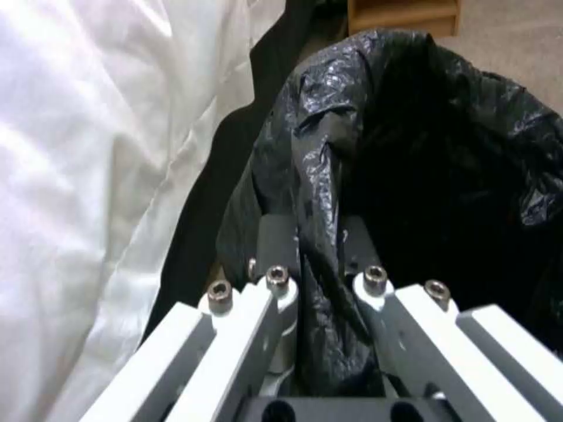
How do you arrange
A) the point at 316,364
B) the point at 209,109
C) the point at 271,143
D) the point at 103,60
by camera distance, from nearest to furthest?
the point at 316,364 → the point at 271,143 → the point at 103,60 → the point at 209,109

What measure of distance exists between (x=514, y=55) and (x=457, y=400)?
1.170 m

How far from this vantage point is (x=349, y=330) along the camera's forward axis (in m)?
0.093

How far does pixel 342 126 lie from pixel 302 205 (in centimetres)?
2.8

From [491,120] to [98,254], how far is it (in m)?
0.236

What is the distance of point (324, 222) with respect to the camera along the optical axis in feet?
0.325

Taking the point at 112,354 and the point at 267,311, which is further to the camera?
the point at 112,354

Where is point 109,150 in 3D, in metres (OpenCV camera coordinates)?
(-0.104, -0.028, 0.173)

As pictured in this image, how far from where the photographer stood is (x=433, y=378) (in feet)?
0.239

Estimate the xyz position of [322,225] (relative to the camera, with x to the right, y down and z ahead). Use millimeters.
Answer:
(14, 4, 99)

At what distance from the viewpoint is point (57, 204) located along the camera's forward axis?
14.5cm

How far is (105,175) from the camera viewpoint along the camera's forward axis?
0.559ft

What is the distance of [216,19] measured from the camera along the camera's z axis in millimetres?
251

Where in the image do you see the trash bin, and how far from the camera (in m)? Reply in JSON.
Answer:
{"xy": [446, 146], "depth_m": 0.172}

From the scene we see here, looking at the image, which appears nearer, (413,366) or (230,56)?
(413,366)

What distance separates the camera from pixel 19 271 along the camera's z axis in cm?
12.7

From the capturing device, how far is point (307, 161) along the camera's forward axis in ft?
0.353
